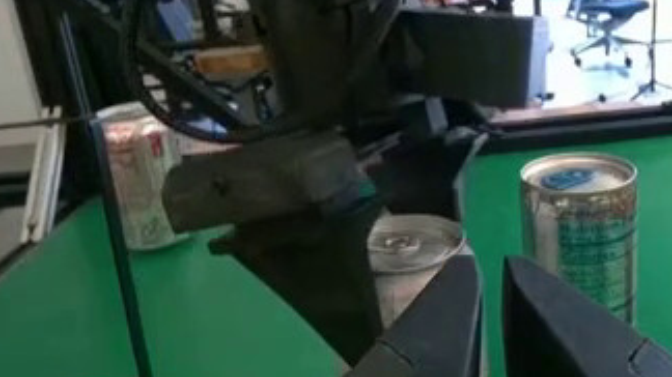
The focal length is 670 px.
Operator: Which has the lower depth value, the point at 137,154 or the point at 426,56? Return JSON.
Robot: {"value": "point at 426,56"}
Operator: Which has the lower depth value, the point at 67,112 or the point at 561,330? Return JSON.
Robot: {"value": "point at 561,330"}
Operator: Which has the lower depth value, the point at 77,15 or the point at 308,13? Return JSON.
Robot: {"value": "point at 308,13"}
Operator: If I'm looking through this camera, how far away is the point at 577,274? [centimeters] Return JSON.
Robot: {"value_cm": 29.7}
